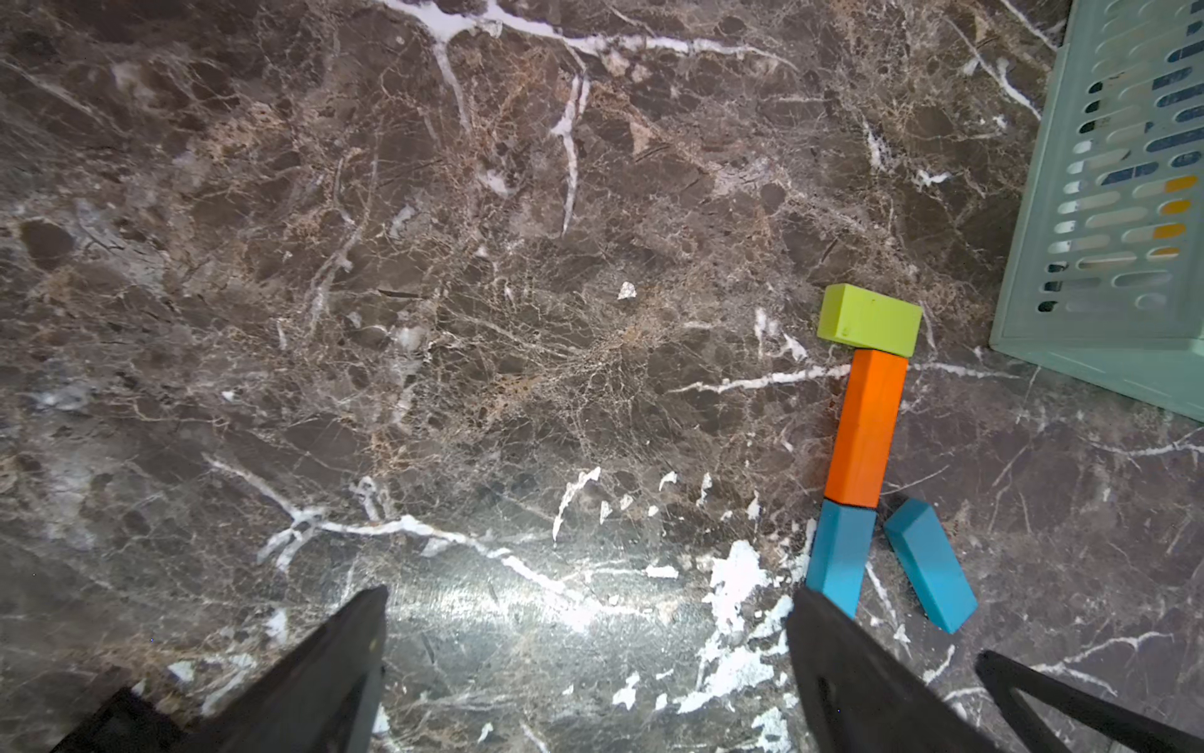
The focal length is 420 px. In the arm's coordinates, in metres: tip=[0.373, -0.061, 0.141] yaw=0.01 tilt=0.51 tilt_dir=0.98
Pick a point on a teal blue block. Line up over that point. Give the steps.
Teal blue block: at (917, 537)
Where the gripper would land: (514, 468)
Offset right in the image ≈ 0.256 m
Offset up in the image ≈ -0.058 m
Image right, in the arm's axes = (cos(yaw), sin(yaw)) = (cos(0.01), sin(0.01)) = (1.000, 0.010)
Image up, in the arm's axes = (-sin(yaw), cos(yaw)) = (-0.010, 1.000)
Move = offset right · image right + offset up · image up = 0.256 · (1.000, 0.010) + (-0.058) · (-0.010, 1.000) = (0.257, -0.055) m
New position = tip + move = (0.373, -0.061) + (0.257, -0.055) = (0.630, -0.116) m
Length of the move = √(0.257² + (-0.055)²) = 0.263 m
Lined up before the move (within 0.02 m)? 0.263 ≥ 0.02, so no
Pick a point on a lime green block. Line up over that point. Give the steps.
Lime green block: at (863, 320)
Where the gripper would land: (514, 468)
Offset right in the image ≈ 0.203 m
Offset up in the image ≈ 0.072 m
Image right, in the arm's axes = (cos(yaw), sin(yaw)) = (cos(0.01), sin(0.01)) = (1.000, 0.010)
Image up, in the arm's axes = (-sin(yaw), cos(yaw)) = (-0.010, 1.000)
Move = offset right · image right + offset up · image up = 0.203 · (1.000, 0.010) + 0.072 · (-0.010, 1.000) = (0.202, 0.074) m
New position = tip + move = (0.373, -0.061) + (0.202, 0.074) = (0.575, 0.013) m
Length of the move = √(0.202² + 0.074²) = 0.215 m
Lined up before the move (within 0.02 m)? 0.215 ≥ 0.02, so no
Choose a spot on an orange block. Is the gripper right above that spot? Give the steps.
Orange block: at (880, 369)
Where the gripper would land: (514, 468)
Offset right in the image ≈ 0.217 m
Offset up in the image ≈ 0.045 m
Image right, in the arm's axes = (cos(yaw), sin(yaw)) = (cos(0.01), sin(0.01)) = (1.000, 0.010)
Image up, in the arm's axes = (-sin(yaw), cos(yaw)) = (-0.010, 1.000)
Move = offset right · image right + offset up · image up = 0.217 · (1.000, 0.010) + 0.045 · (-0.010, 1.000) = (0.217, 0.047) m
New position = tip + move = (0.373, -0.061) + (0.217, 0.047) = (0.590, -0.014) m
Length of the move = √(0.217² + 0.047²) = 0.222 m
Lined up (within 0.02 m)? 0.222 ≥ 0.02, so no
